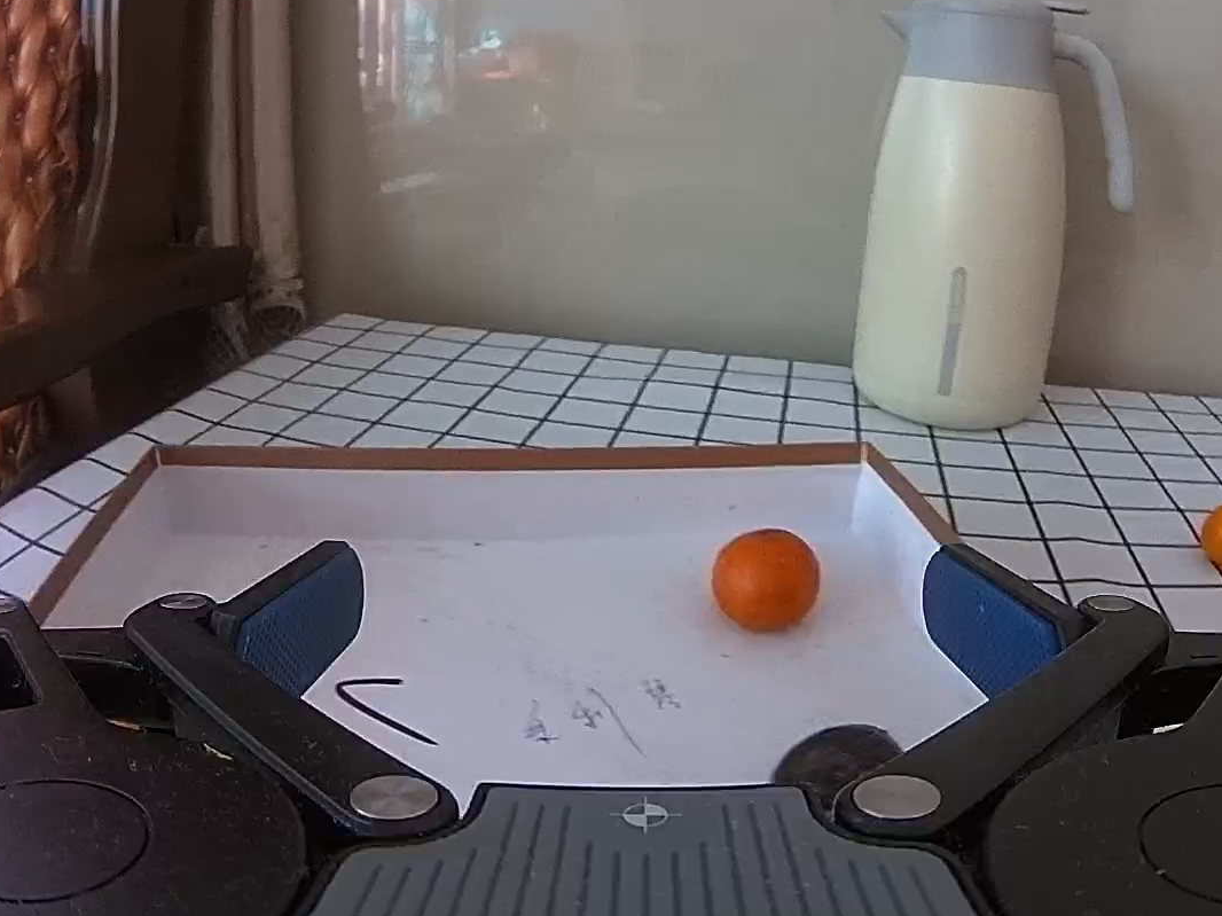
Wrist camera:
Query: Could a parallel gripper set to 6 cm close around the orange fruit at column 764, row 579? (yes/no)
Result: yes
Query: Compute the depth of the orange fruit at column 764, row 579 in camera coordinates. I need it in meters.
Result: approximately 0.314 m
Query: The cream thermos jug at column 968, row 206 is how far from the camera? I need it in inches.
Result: approximately 19.1 in
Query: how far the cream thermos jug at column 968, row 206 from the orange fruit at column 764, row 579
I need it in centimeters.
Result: approximately 28.5 cm
